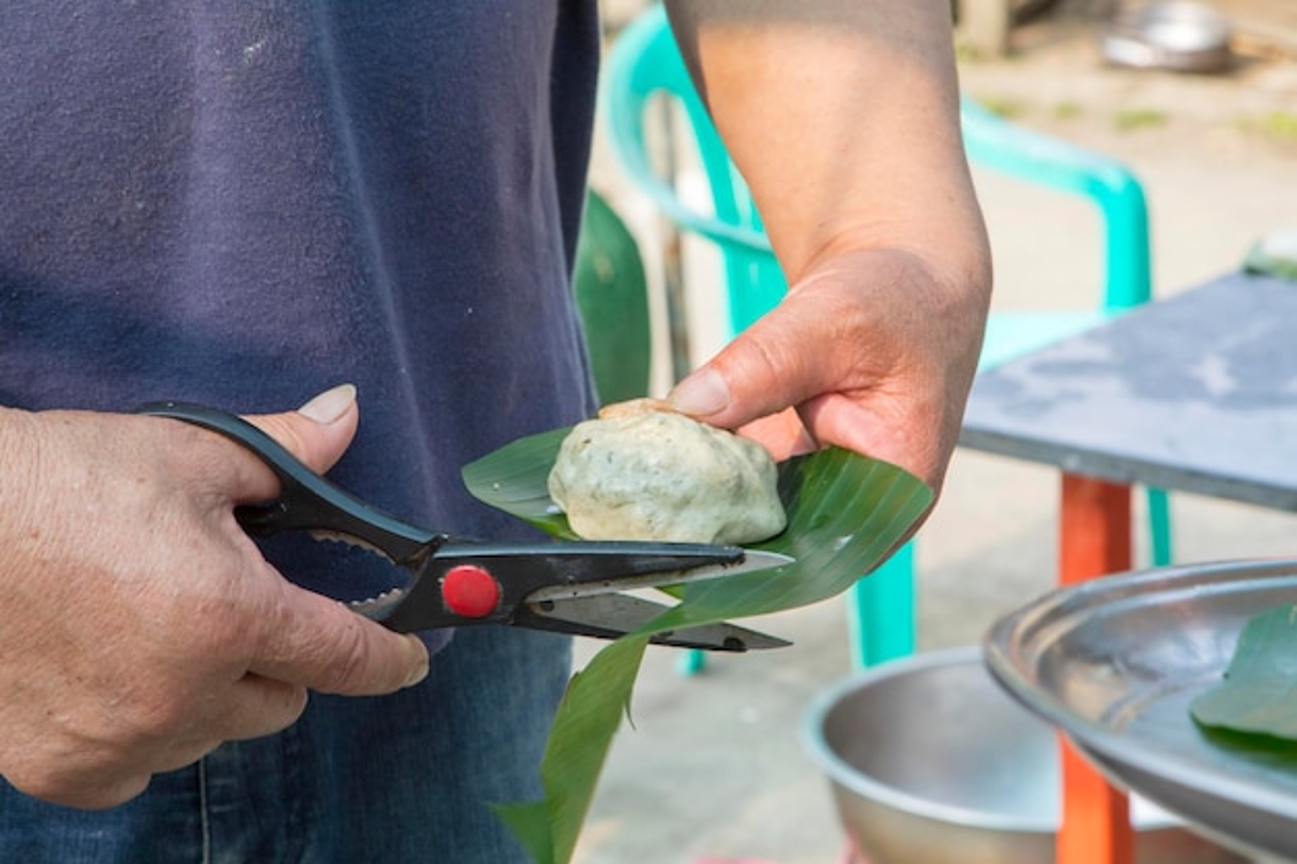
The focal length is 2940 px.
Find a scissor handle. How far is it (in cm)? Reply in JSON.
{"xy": [305, 494], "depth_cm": 85.5}
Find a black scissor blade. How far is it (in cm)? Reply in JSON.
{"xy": [639, 616], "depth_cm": 88.3}
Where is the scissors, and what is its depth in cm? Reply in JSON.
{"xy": [485, 570], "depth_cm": 84.0}
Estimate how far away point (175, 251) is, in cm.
88.2
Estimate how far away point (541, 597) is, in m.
0.844
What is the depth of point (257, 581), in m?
0.809
